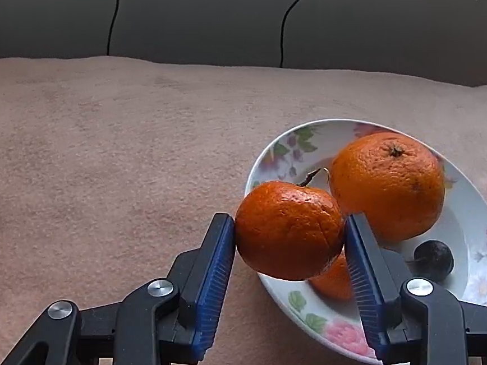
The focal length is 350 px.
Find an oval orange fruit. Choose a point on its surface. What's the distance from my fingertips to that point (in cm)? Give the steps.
Where the fingertips would meet: at (289, 223), depth ≈ 13.1 cm
Oval orange fruit: at (289, 227), depth ≈ 10.7 cm
Forward = object depth - fingertip depth = 10.7 - 13.1 = -2.4 cm
Right of the fingertips ≈ 0.0 cm
Down from the fingertips ≈ -0.5 cm
Straight-line distance = sqrt(forward^2 + right^2 + down^2) = sqrt((-2.4)^2 + 0.0^2 + (-0.5)^2) = 2.5 cm
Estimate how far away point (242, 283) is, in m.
0.172
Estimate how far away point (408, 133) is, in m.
0.321
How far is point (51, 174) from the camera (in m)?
0.182
